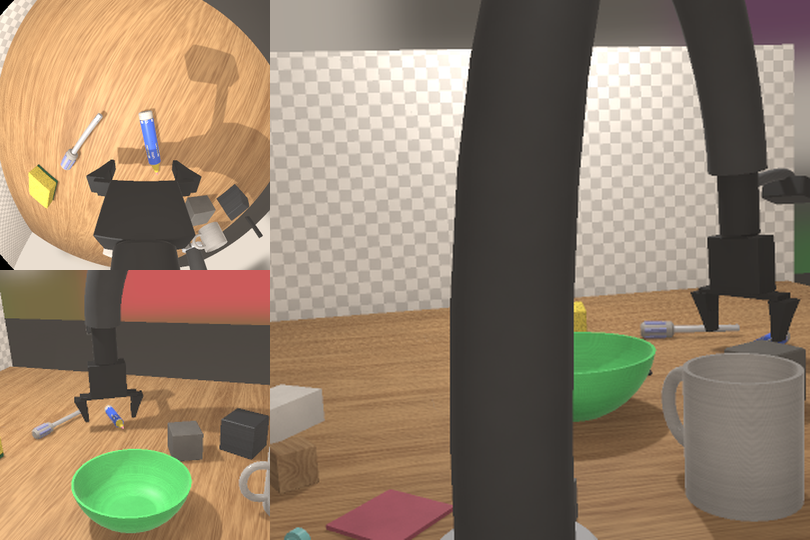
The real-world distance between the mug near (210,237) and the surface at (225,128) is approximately 31.7 centimetres.
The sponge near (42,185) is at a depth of 17.8 centimetres.
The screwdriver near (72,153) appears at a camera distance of 17.4 centimetres.
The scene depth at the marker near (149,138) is 15.4 centimetres.
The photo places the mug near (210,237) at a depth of 20.0 centimetres.
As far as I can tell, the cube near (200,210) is 16.8 centimetres from the camera.
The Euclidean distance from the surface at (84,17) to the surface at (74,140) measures 21.5 centimetres.
